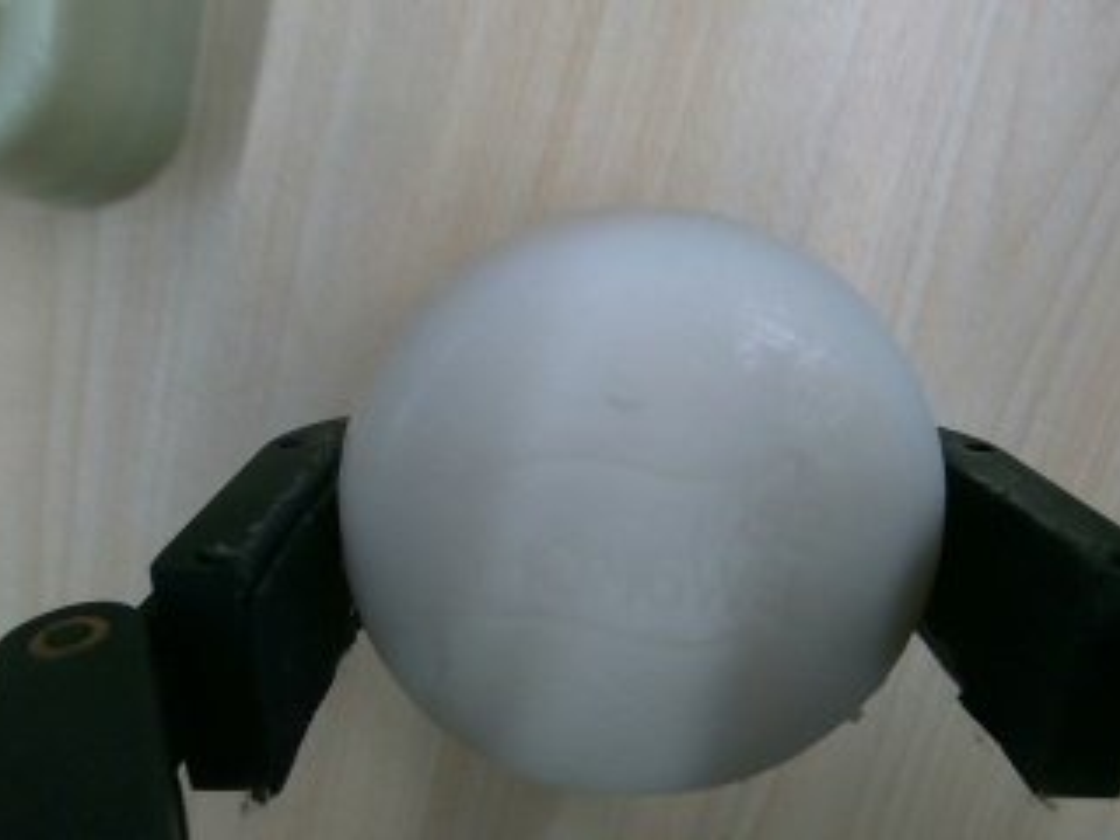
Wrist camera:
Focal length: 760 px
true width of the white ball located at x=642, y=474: 6.1 cm
